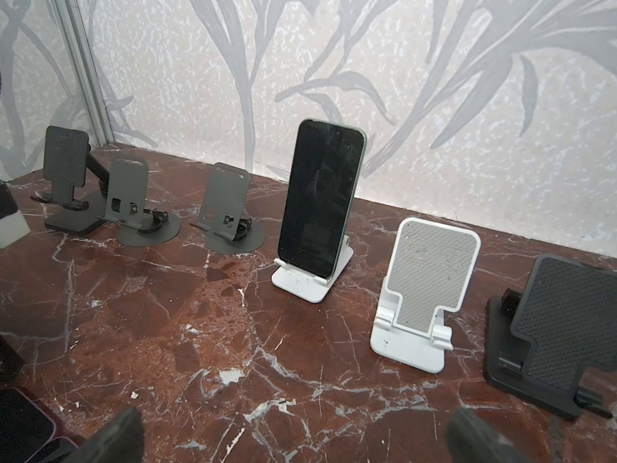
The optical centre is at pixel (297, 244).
<question>position of the dark phone wrt camera, x forward, y left, z up, units meters?</question>
<answer>(0.314, -0.028, 0.045)</answer>
